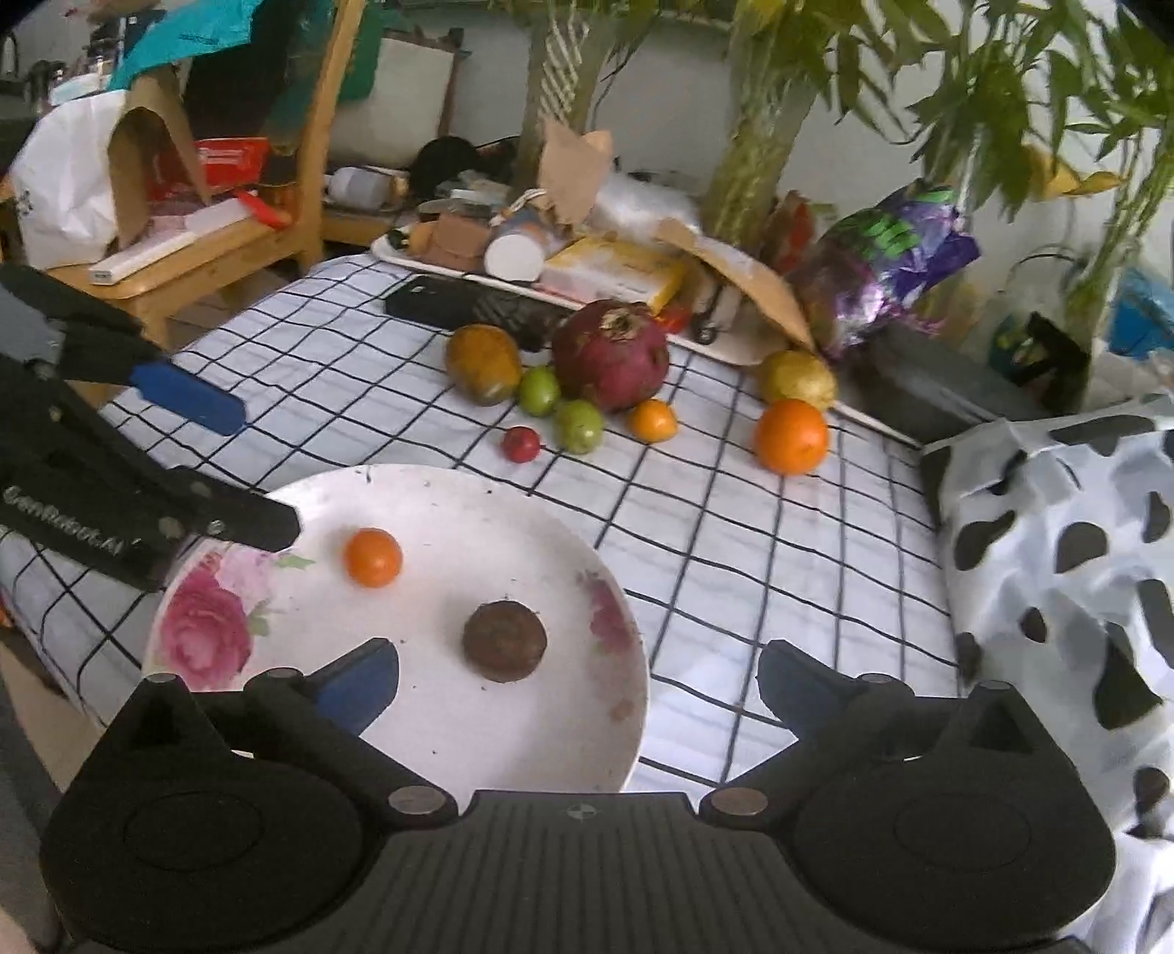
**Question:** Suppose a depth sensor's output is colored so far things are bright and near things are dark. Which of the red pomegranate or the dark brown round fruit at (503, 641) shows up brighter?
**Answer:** the red pomegranate

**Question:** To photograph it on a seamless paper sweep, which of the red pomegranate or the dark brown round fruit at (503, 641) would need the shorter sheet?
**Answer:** the dark brown round fruit

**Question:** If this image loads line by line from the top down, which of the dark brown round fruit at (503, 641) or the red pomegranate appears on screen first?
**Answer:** the red pomegranate

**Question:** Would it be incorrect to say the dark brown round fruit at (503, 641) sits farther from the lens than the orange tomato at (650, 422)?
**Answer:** yes

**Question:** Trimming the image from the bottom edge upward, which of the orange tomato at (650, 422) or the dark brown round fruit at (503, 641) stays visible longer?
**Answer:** the orange tomato

